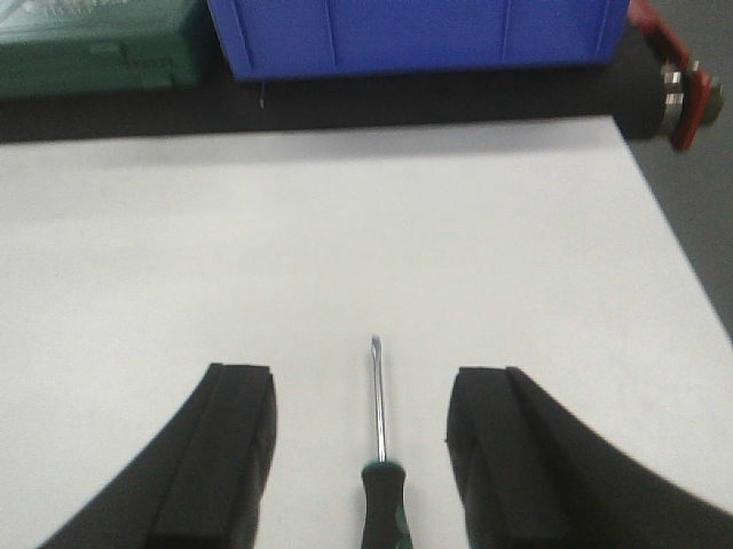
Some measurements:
camera to pixel (556,479) distance pls
Give it in m. Return JSON.
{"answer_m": 0.080}
camera to pixel (464,439) distance pls
Give it in m. Return JSON.
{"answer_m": 0.099}
camera to pixel (168,454) distance pls
Give it in m. Return JSON.
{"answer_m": 0.084}
camera to pixel (292,528) distance pls
Give it in m. Return JSON.
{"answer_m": 0.340}
